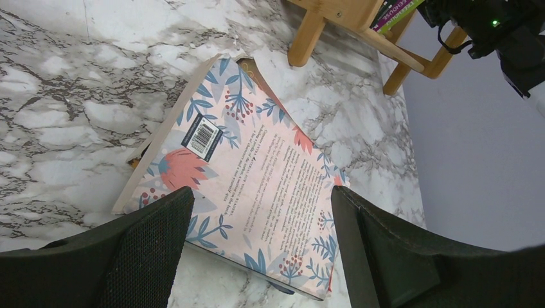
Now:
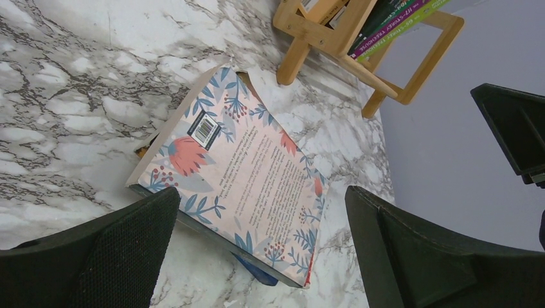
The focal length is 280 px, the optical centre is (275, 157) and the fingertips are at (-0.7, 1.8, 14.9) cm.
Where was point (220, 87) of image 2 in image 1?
[219, 83]
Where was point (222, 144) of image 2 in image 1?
[224, 151]
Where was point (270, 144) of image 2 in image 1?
[283, 144]
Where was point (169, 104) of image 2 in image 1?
[164, 102]
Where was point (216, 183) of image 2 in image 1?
[220, 199]
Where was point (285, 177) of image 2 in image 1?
[300, 180]
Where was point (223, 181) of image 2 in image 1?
[229, 195]
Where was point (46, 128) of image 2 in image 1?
[17, 147]
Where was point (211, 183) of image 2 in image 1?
[213, 200]
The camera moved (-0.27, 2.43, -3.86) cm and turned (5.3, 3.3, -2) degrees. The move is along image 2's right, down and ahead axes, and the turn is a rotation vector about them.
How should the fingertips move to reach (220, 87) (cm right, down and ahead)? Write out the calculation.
In image 1: (219, 83)
Lens distortion: small
Without the rotation = (219, 83) rotated by (-5.3, -3.3, 2) degrees = (205, 107)
Parallax in y = 107 - 87 = 20 px
Pixels from centre = 107 - 157 = -50 px
Depth = (focal length * move down - pixels from centre * move ahead) / parallax = (280 * 2.43 - (-50) * (-3.86)) / 20 = (680.4 - 193) / 20 = 487.4 / 20 = 24.4 cm
Right of the camera = (x - centre x) * depth / focal length = (220 - 275) * 24.4 / 280 = -4.8 cm
Down from the camera = (y - centre y) * depth / focal length = (87 - 157) * 24.4 / 280 = -6.1 cm
From the fingertips = (right, down, depth) - fingertips = (-4.8, -6.1, 24.4) - (-0.7, 1.8, 14.9) = (-4.1, -7.9, 9.5) cm
Would closing now pinch that exact spot? no
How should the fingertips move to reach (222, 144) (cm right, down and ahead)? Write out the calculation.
In image 1: (224, 151)
Lens distortion: small
Without the rotation = (224, 151) rotated by (-5.3, -3.3, 2) degrees = (207, 175)
Parallax in y = 175 - 144 = 31 px
Pixels from centre = 175 - 157 = 18 px
Depth = (focal length * move down - pixels from centre * move ahead) / parallax = (280 * 2.43 - 18 * (-3.86)) / 31 = (680.4 - (-69.48)) / 31 = 749.88 / 31 = 24.2 cm
Right of the camera = (x - centre x) * depth / focal length = (222 - 275) * 24.2 / 280 = -4.6 cm
Down from the camera = (y - centre y) * depth / focal length = (144 - 157) * 24.2 / 280 = -1.1 cm
From the fingertips = (right, down, depth) - fingertips = (-4.6, -1.1, 24.2) - (-0.7, 1.8, 14.9) = (-3.9, -2.9, 9.3) cm
Would closing now pinch that exact spot? no
